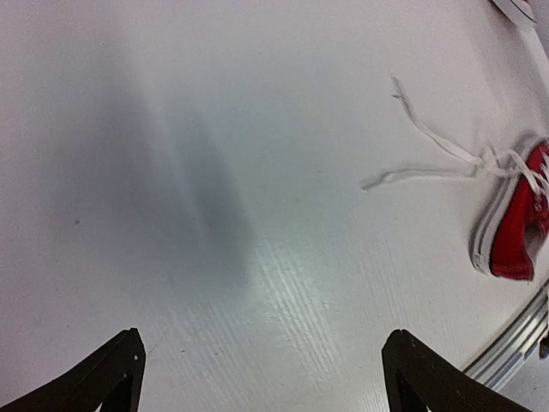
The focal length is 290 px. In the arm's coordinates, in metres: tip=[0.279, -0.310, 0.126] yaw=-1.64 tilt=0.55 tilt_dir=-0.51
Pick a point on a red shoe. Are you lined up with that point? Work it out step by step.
Red shoe: at (511, 232)
Spot straight below the gripper: (227, 276)
Error right in the picture ≈ 0.289 m
Error up in the picture ≈ 0.022 m
Picture right, in the arm's axes = (cos(yaw), sin(yaw)) = (cos(-1.64), sin(-1.64)) = (-0.069, -0.998)
Picture up, in the arm's axes = (-sin(yaw), cos(yaw)) = (0.998, -0.069)
Move = error right × picture right + error up × picture up = 0.289 × (-0.069, -0.998) + 0.022 × (0.998, -0.069) = (0.002, -0.290) m
Goal = tip + move = (0.279, -0.310) + (0.002, -0.290) = (0.281, -0.600) m
Length of the move = √(0.002² + (-0.290)²) = 0.290 m
Lined up (within 0.02 m)? 0.290 ≥ 0.02, so no
